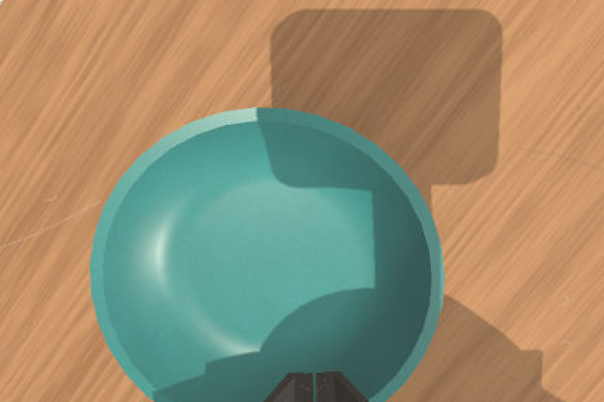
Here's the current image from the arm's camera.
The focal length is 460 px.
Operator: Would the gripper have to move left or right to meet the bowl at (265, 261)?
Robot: left
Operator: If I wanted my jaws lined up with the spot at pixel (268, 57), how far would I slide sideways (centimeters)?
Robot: 1.1 centimeters left
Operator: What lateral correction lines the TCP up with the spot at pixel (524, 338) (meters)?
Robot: 0.058 meters right
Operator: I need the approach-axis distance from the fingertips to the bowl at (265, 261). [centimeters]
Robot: around 1.3 centimeters
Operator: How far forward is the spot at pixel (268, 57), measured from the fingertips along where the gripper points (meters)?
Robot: around 0.018 meters
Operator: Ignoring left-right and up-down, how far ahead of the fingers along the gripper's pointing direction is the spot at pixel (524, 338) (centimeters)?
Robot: around 1.5 centimeters
